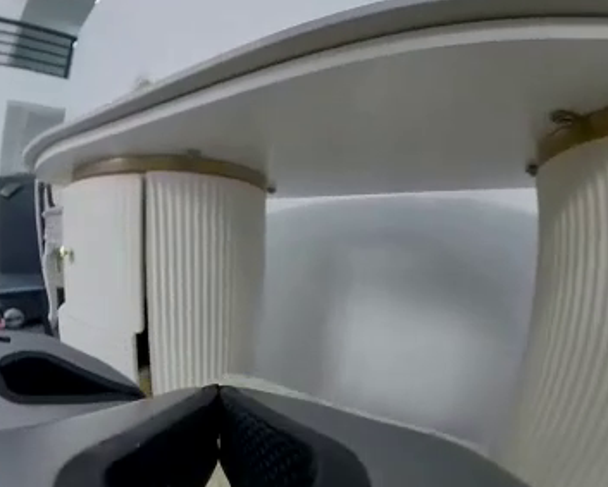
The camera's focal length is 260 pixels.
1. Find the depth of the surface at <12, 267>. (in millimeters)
975 mm.
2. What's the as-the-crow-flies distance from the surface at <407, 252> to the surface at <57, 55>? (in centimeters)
410.6 cm.
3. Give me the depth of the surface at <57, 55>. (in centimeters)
188.3 cm.
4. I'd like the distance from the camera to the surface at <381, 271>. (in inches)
29.0 in.
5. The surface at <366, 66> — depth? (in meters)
0.179 m.
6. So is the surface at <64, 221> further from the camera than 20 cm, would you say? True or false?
True.
